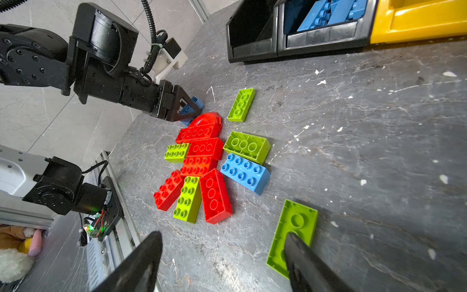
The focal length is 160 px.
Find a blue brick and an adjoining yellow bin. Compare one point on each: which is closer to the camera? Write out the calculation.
Blue brick: pixel (245, 171), depth ≈ 21.7 cm
Adjoining yellow bin: pixel (407, 20), depth ≈ 16.8 cm
Depths: 16.8 < 21.7
Closer to the camera: adjoining yellow bin
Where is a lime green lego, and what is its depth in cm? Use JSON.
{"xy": [188, 202], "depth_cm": 24.3}
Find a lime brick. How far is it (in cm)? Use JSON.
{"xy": [245, 95], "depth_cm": 30.7}
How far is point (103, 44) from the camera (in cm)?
22.4
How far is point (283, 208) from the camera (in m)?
0.174
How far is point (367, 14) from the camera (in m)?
0.186
